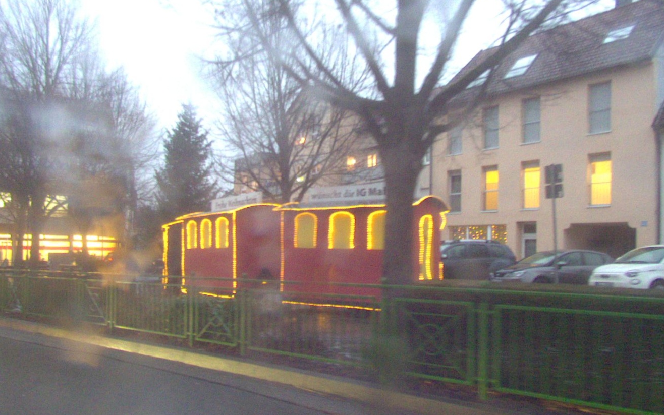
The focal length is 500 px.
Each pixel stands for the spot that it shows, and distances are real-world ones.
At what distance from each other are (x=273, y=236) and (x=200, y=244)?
200cm

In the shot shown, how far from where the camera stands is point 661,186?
20.5 meters

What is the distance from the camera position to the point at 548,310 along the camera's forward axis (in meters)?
4.20

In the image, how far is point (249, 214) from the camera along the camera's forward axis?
11174mm

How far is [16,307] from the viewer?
32.1 feet

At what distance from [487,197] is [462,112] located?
20456mm

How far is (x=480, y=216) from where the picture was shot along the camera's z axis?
83.7 feet

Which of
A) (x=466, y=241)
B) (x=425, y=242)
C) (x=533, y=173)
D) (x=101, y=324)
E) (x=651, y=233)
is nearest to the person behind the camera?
(x=425, y=242)

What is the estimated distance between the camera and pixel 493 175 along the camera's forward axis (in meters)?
25.7

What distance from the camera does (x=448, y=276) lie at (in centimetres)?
509

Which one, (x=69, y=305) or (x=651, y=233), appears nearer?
(x=69, y=305)

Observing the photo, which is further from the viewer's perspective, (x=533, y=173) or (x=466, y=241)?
(x=533, y=173)

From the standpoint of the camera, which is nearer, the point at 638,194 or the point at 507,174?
the point at 638,194

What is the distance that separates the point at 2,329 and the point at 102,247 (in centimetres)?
3319

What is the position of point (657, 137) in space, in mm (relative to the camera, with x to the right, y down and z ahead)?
(12569, -2586, 20589)

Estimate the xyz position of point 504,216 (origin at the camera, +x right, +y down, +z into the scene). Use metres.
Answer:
(8.18, 0.42, 24.63)

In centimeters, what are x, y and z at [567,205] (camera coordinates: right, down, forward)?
(1016, -6, 2259)

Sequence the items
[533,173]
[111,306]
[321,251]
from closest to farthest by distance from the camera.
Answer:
[111,306]
[321,251]
[533,173]

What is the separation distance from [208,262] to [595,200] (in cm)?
1734

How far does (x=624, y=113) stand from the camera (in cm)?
2135

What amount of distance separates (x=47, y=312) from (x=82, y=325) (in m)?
1.47

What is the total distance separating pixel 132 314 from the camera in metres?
7.74

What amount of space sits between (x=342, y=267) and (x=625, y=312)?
239 inches
